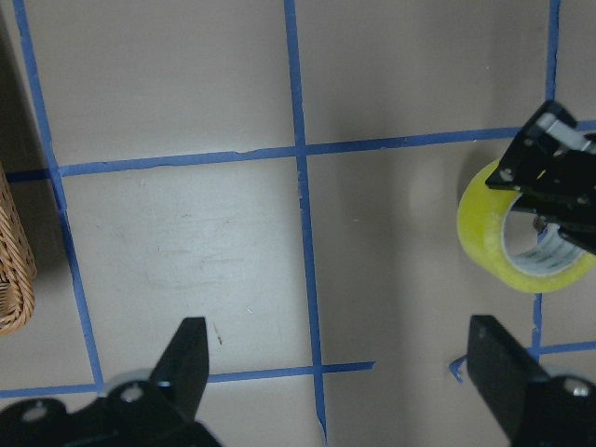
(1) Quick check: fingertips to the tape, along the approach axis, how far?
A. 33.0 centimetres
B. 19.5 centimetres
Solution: B. 19.5 centimetres
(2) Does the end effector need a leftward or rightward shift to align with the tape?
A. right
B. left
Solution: A. right
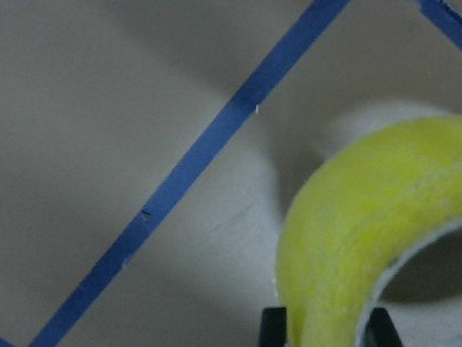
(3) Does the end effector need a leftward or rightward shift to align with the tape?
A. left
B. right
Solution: B. right
